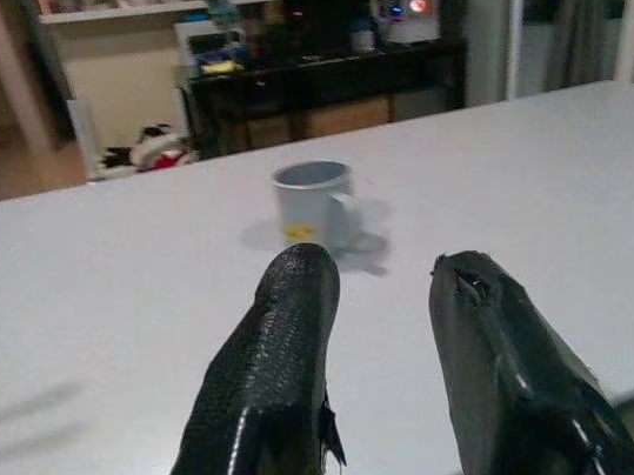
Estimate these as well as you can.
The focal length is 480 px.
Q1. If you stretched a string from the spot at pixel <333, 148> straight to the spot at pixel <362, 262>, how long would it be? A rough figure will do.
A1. About 44 cm

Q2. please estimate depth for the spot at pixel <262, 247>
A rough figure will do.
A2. About 52 cm

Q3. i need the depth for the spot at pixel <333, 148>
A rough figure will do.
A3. About 86 cm

